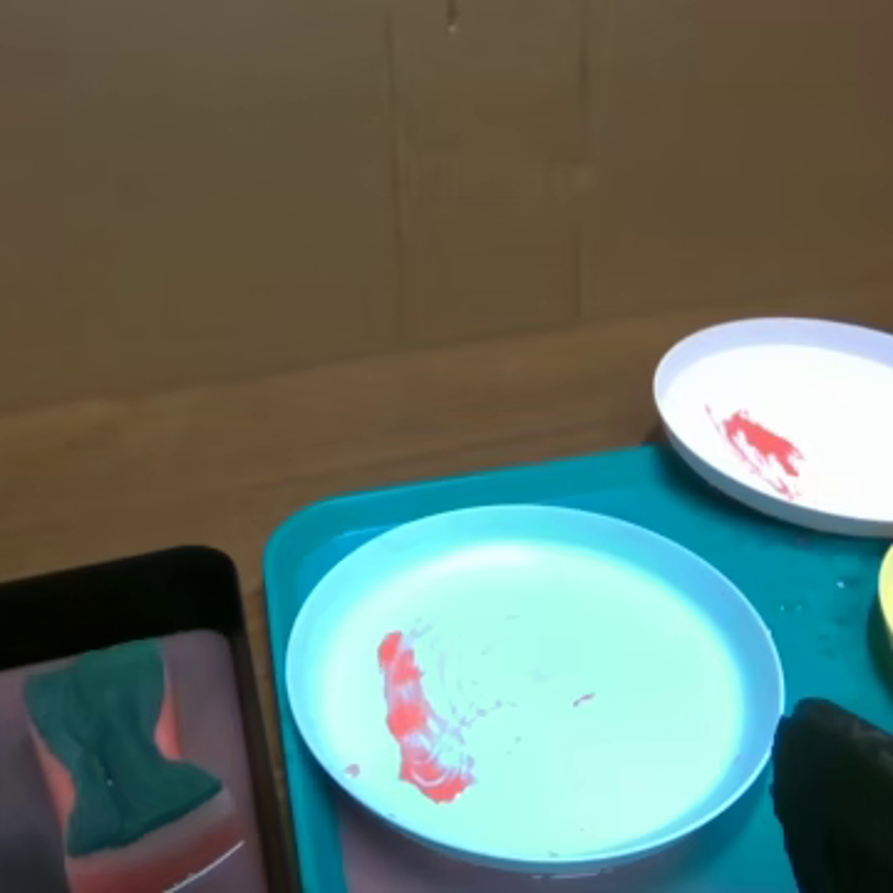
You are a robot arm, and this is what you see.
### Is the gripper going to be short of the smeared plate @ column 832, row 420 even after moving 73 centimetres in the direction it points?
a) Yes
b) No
b

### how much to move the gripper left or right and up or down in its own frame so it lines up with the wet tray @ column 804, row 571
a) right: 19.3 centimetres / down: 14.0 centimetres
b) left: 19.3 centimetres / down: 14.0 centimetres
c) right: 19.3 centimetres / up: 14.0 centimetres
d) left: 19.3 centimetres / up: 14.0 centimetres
a

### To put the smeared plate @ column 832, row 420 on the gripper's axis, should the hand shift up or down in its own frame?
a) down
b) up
a

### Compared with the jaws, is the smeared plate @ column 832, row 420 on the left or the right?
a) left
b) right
b

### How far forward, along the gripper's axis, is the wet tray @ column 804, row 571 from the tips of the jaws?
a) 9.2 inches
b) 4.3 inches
a

